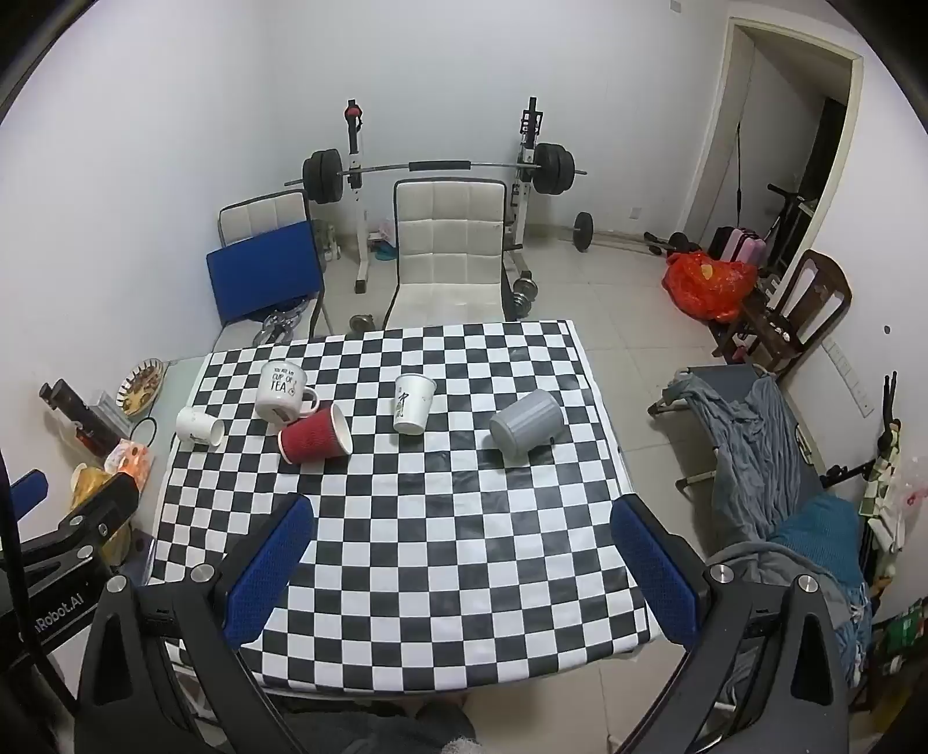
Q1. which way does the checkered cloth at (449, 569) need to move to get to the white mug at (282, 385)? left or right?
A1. Left.

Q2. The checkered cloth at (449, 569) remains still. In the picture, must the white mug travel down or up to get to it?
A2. Down.

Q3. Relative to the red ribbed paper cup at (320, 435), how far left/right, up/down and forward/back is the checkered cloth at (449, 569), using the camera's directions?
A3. Right 20.6 centimetres, then down 19.6 centimetres, then back 4.5 centimetres.

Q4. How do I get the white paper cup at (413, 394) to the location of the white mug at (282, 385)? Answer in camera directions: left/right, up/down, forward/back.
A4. Left 23.8 centimetres, then up 1.4 centimetres, then back 2.2 centimetres.

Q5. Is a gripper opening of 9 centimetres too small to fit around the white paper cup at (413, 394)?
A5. No.

